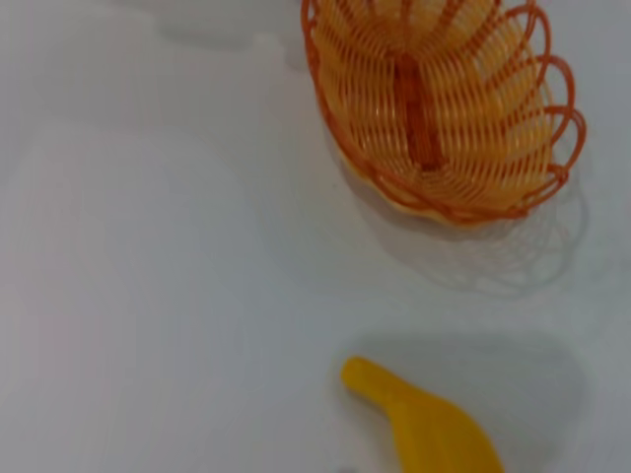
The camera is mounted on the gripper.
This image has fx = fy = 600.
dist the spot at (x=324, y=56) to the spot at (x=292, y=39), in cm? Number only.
5.0
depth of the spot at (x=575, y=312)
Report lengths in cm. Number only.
26.6
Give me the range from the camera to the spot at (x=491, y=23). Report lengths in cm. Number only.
31.0
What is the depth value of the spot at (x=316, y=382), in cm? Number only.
24.0
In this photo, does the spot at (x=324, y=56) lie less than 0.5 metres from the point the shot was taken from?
yes
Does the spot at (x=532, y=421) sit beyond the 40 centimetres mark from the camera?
no
